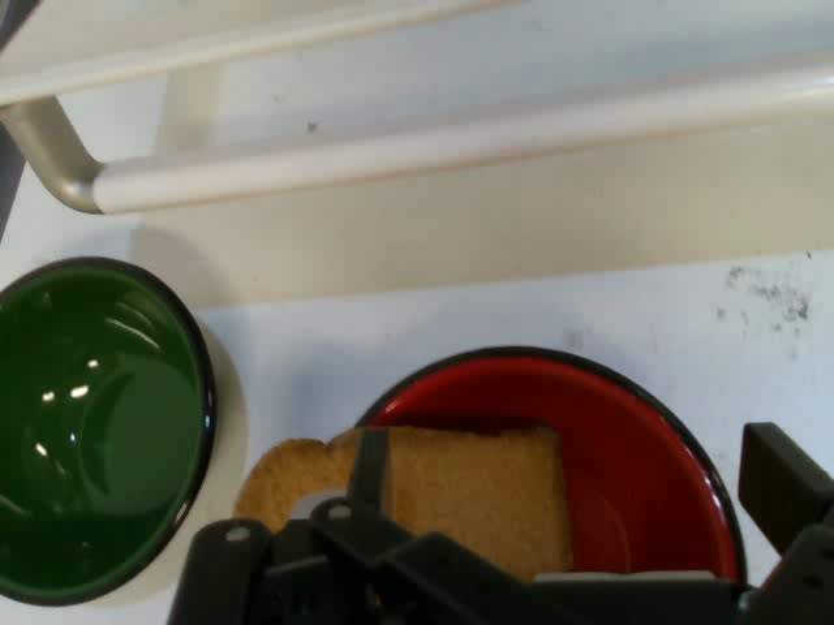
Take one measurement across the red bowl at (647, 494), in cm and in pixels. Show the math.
Actual span ≈ 13.0 cm
Edges: (437, 363), (745, 572)
Span in pixels = √((745 − 437)² + (572 − 363)²) = 372 px
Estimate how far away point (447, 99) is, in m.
0.40
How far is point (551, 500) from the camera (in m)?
0.31
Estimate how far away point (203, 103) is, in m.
0.45
